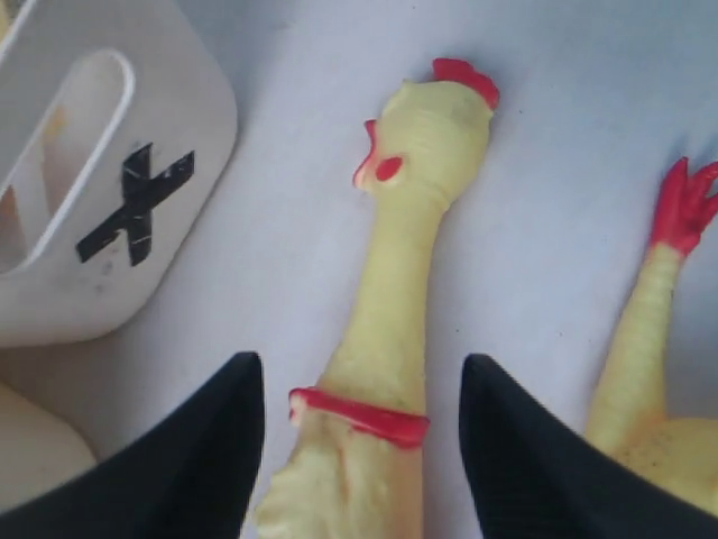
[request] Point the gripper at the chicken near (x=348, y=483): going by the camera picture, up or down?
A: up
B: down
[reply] B: down
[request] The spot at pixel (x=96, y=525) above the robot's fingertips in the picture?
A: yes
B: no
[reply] B: no
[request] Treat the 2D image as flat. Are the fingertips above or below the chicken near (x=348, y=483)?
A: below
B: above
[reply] B: above
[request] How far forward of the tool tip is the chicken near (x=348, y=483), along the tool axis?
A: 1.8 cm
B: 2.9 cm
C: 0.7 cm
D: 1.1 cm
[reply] B: 2.9 cm
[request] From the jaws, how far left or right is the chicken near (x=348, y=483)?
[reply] 0.4 cm left
